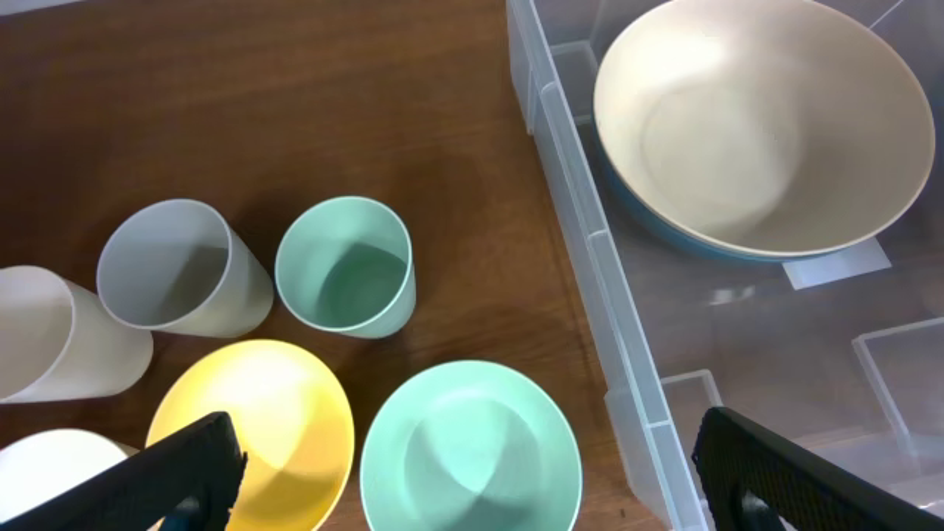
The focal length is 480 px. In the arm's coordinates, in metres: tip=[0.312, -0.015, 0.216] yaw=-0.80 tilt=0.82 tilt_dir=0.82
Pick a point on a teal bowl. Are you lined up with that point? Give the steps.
Teal bowl: at (469, 462)
Going straight down, the gripper lands at: (489, 443)
Error right in the picture ≈ -0.012 m
Error up in the picture ≈ -0.012 m
Picture right, in the arm's axes = (cos(yaw), sin(yaw)) = (cos(-0.80), sin(-0.80)) = (0.697, -0.717)
Picture up, in the arm's axes = (-sin(yaw), cos(yaw)) = (0.717, 0.697)
Move = error right × picture right + error up × picture up = -0.012 × (0.697, -0.717) + (-0.012) × (0.717, 0.697) = (-0.017, 0.000) m
Goal = tip + move = (0.312, -0.015) + (-0.017, 0.000) = (0.295, -0.015) m
Length of the move = √((-0.017)² + 0.000²) = 0.017 m
Lined up (within 0.02 m)? 0.017 < 0.02, so yes
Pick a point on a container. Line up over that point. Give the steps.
Container: at (689, 314)
Going straight down, the gripper lands at: (489, 443)
Error right in the picture ≈ 0.138 m
Error up in the picture ≈ 0.083 m
Picture right, in the arm's axes = (cos(yaw), sin(yaw)) = (cos(-0.80), sin(-0.80)) = (0.697, -0.717)
Picture up, in the arm's axes = (-sin(yaw), cos(yaw)) = (0.717, 0.697)
Move = error right × picture right + error up × picture up = 0.138 × (0.697, -0.717) + 0.083 × (0.717, 0.697) = (0.156, -0.041) m
Goal = tip + move = (0.312, -0.015) + (0.156, -0.041) = (0.468, -0.056) m
Length of the move = √(0.156² + (-0.041)²) = 0.161 m
Already lined up (within 0.02 m)? 0.161 ≥ 0.02, so no
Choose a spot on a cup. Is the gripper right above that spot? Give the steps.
Cup: at (345, 280)
Going straight down, the gripper lands at: (489, 443)
Error right in the picture ≈ -0.101 m
Error up in the picture ≈ 0.106 m
Picture right, in the arm's axes = (cos(yaw), sin(yaw)) = (cos(-0.80), sin(-0.80)) = (0.697, -0.717)
Picture up, in the arm's axes = (-sin(yaw), cos(yaw)) = (0.717, 0.697)
Move = error right × picture right + error up × picture up = -0.101 × (0.697, -0.717) + 0.106 × (0.717, 0.697) = (0.006, 0.146) m
Goal = tip + move = (0.312, -0.015) + (0.006, 0.146) = (0.318, 0.131) m
Length of the move = √(0.006² + 0.146²) = 0.146 m
Lined up (within 0.02 m)? 0.146 ≥ 0.02, so no
